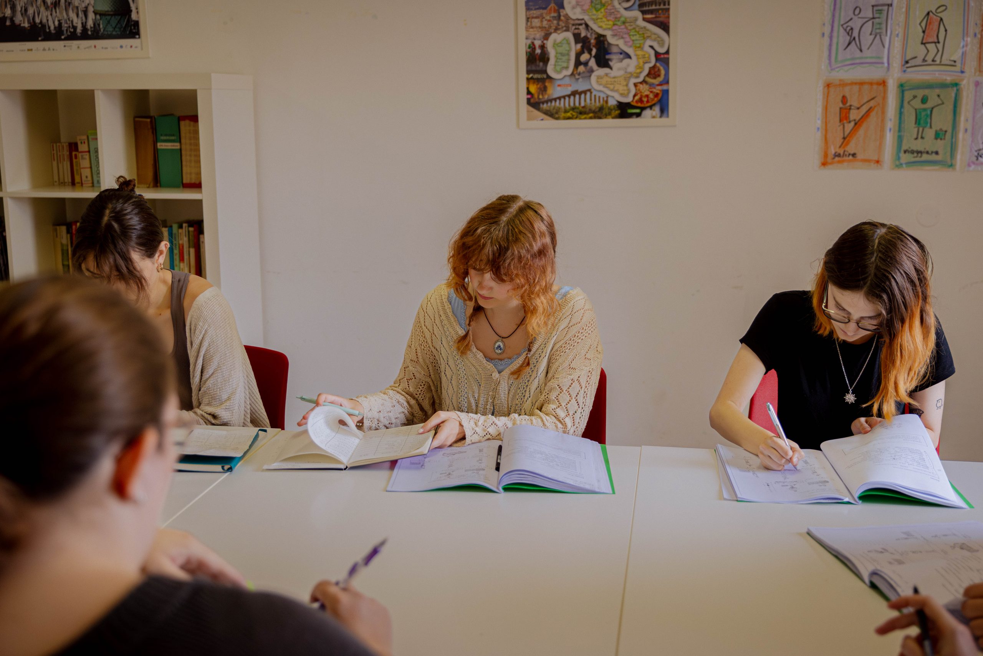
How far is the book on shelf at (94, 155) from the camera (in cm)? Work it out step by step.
Endpoints: (92, 129), (97, 188)
Real size: about 23.6 cm
Size in pixels = sqrt((97 - 92)^2 + (188 - 129)^2) = 59 px
Focal length: about 760 px
Distance from the camera = focal length * real size / size in pixels = 760 * 23.6 / 59 = 304.0 cm
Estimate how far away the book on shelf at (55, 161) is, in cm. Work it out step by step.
Endpoints: (54, 142), (56, 185)
Real size: about 17.9 cm
Size in pixels = sqrt((56 - 54)^2 + (185 - 142)^2) = 43 px
Distance from the camera = focal length * real size / size in pixels = 760 * 17.9 / 43 = 316.4 cm
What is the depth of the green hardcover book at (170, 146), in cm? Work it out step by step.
Endpoints: (166, 114), (170, 187)
Real size: about 29.0 cm
Size in pixels = sqrt((170 - 166)^2 + (187 - 114)^2) = 73 px
Distance from the camera = focal length * real size / size in pixels = 760 * 29.0 / 73 = 301.9 cm
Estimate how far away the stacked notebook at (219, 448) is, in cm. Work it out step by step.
Endpoints: (174, 468), (278, 429)
Real size: about 25.4 cm
Size in pixels = sqrt((278 - 174)^2 + (468 - 429)^2) = 111 px
Distance from the camera = focal length * real size / size in pixels = 760 * 25.4 / 111 = 173.9 cm
